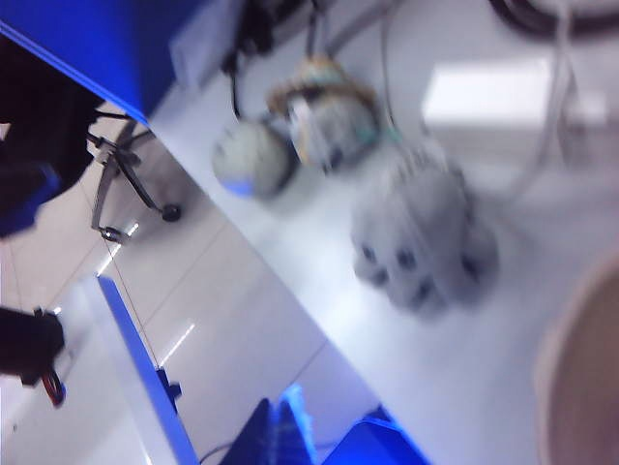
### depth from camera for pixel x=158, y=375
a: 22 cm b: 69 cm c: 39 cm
c

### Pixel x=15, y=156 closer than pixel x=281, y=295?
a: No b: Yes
a

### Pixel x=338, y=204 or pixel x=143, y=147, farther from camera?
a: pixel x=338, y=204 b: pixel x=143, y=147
b

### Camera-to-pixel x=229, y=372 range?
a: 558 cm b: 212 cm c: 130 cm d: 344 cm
c

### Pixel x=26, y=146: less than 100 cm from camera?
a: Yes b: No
b

